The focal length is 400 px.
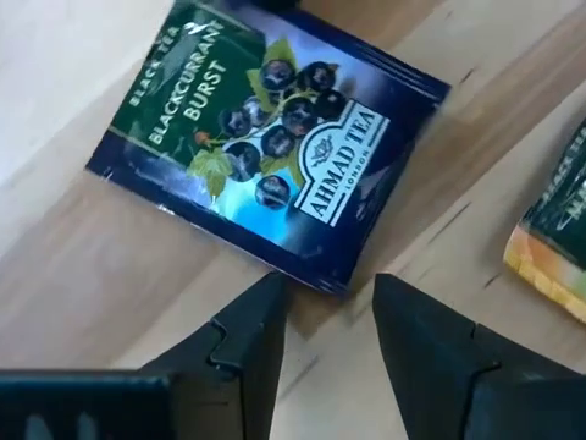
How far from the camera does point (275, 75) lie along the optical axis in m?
0.098

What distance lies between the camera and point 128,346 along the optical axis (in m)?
0.101

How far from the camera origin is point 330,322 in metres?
0.102

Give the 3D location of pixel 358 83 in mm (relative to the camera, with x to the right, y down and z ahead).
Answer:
(16, -34, 98)

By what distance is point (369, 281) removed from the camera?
103mm

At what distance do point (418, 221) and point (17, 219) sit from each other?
103 mm

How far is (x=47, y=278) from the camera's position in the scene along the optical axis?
0.331 ft

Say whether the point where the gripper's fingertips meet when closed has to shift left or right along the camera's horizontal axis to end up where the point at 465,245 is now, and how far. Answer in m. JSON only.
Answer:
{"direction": "right", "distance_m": 0.033}

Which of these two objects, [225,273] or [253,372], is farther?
[225,273]

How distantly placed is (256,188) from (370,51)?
44 millimetres

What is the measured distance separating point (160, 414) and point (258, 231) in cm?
6.4

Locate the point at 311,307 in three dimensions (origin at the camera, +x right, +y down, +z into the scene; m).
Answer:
(0.005, 0.023, 0.102)

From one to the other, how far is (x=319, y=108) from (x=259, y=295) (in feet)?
0.156

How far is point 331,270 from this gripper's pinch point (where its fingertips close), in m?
0.014

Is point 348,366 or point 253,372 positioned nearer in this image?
point 253,372

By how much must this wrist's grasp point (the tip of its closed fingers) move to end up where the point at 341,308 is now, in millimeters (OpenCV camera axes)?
(0, 3, -7)

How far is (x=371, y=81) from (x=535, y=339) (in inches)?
3.13

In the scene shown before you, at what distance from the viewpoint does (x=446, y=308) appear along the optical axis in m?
0.081

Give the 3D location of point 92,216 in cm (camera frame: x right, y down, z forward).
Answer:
(-5.1, -0.1, 10.1)

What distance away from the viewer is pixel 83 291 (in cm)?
10.1

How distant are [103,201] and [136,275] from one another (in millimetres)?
21

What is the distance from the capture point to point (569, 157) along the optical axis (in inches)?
3.97

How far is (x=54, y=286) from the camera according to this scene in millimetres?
101

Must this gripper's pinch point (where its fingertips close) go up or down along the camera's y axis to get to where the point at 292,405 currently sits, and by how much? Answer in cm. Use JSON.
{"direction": "down", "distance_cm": 2.8}

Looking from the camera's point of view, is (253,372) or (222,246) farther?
(222,246)
